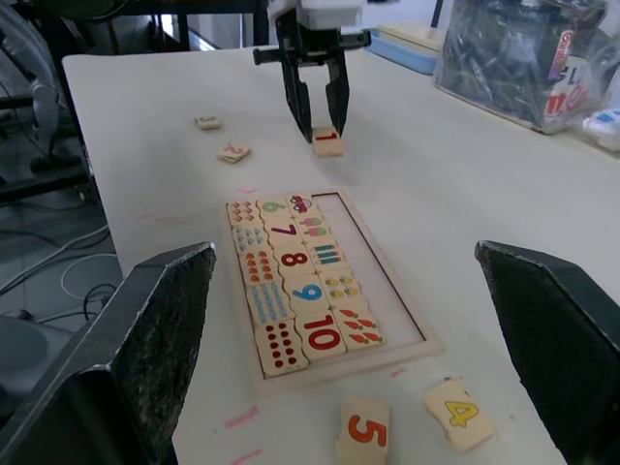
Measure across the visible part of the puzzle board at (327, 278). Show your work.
Physical size ≈ 13.0 cm
Edges: (232, 302), (388, 263)
Size in the image = √((388 - 232)² + (302 - 263)²) = 161 px
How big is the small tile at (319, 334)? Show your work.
Physical size ≈ 2.5 cm
Edges: (302, 340), (337, 328)
Size in the image = √((337 - 302)² + (340 - 328)²) = 37 px
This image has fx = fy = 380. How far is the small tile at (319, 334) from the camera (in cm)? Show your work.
Distance = focal length × physical size / size in the image = 380 × 2.5 / 37 = 25.7 cm
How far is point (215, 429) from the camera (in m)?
0.207
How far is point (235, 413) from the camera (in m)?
0.214
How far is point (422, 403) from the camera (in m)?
0.225
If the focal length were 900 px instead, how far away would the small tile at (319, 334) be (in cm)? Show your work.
Distance = focal length × physical size / size in the image = 900 × 2.5 / 37 = 60.8 cm
